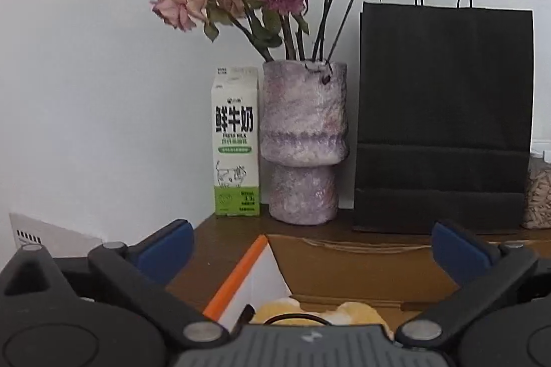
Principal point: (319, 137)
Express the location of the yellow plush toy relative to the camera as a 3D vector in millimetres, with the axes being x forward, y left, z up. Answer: (233, -26, -125)
